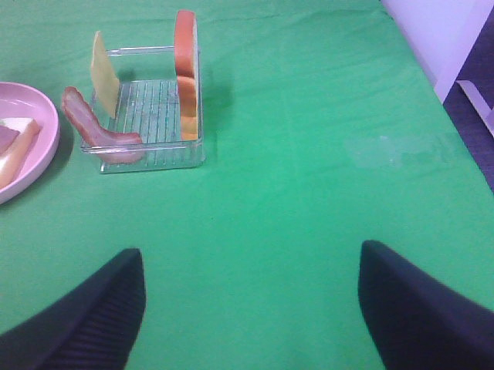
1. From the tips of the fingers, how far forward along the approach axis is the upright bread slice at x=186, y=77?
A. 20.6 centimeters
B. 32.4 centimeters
B. 32.4 centimeters
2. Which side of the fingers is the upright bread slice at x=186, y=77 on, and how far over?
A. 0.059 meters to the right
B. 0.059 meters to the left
B. 0.059 meters to the left
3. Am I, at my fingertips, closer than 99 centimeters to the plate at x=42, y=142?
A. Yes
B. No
A. Yes
